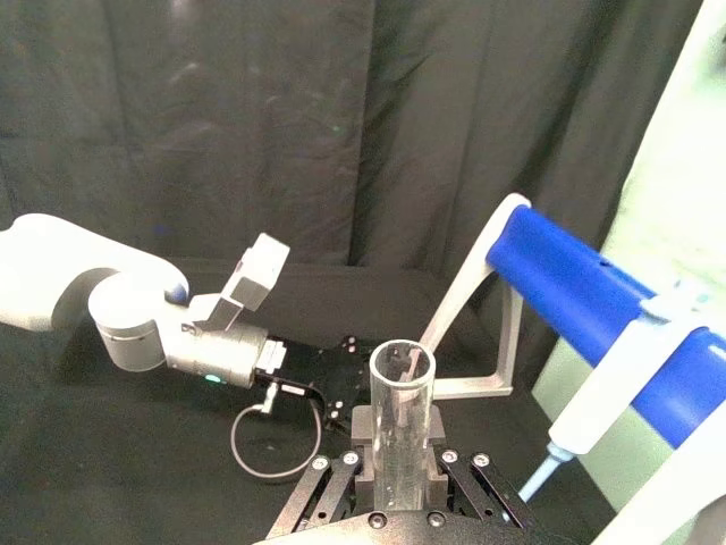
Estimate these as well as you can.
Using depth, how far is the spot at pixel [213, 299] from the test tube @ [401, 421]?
10.5 in
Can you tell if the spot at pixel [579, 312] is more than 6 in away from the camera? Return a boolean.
True
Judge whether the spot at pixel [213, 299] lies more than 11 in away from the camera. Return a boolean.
True
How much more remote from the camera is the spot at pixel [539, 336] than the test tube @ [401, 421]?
32.7 in
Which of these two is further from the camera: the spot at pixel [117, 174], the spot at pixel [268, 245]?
The spot at pixel [117, 174]
